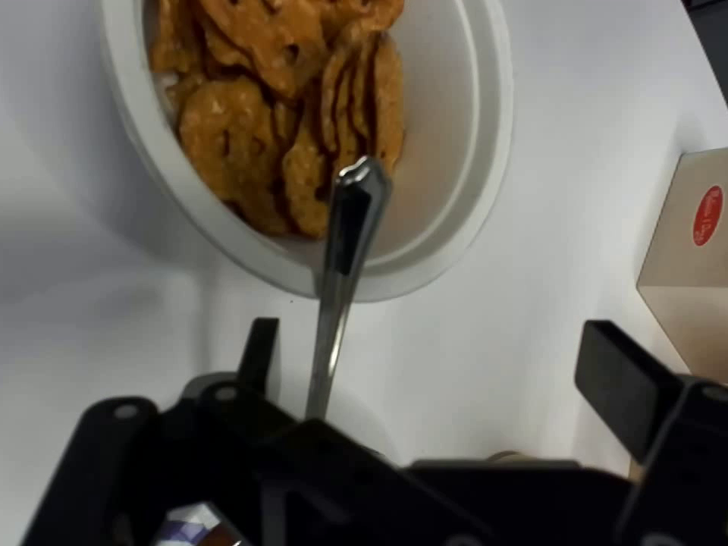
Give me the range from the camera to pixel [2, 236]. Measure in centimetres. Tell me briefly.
The range from the camera to pixel [2, 236] is 16.0 cm.
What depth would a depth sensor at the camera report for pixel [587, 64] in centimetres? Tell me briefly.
The depth of pixel [587, 64] is 36.9 cm.
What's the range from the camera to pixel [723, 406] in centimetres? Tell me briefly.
Judging by eye, pixel [723, 406] is 11.7 cm from the camera.
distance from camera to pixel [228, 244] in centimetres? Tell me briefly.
The camera sees pixel [228, 244] at a depth of 13.6 cm.
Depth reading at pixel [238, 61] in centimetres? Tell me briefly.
Pixel [238, 61] lies at roughly 17.2 cm from the camera.
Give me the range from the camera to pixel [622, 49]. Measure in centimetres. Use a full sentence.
From the viewpoint of this photo, pixel [622, 49] is 40.0 cm away.
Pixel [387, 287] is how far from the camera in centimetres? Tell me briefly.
Pixel [387, 287] has a depth from the camera of 18.0 cm.
